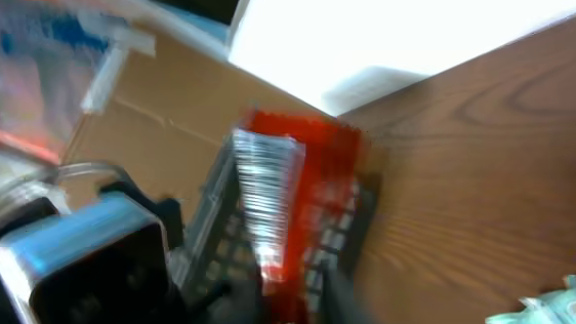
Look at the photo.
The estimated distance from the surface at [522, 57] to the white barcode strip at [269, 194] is 50.0 cm.
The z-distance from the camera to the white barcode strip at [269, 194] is 8.5 cm.
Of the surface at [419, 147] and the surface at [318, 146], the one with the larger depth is the surface at [419, 147].
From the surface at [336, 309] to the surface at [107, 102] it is 98.3 cm.
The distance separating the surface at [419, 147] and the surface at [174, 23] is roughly 73.7 cm.
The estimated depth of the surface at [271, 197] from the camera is 8.5 cm.
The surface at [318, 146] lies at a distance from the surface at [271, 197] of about 1.8 cm.
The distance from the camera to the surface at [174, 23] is 91.9 cm.
